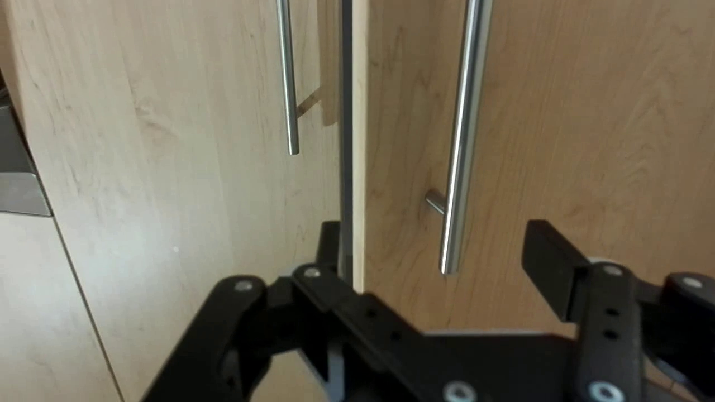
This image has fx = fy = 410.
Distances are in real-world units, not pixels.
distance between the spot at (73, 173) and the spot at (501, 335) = 0.590m
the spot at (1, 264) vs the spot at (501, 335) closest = The spot at (501, 335)
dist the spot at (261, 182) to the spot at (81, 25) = 0.247m
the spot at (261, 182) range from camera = 0.490m
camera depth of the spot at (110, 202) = 0.538m
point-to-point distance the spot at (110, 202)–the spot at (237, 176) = 0.190m
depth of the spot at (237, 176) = 0.491m
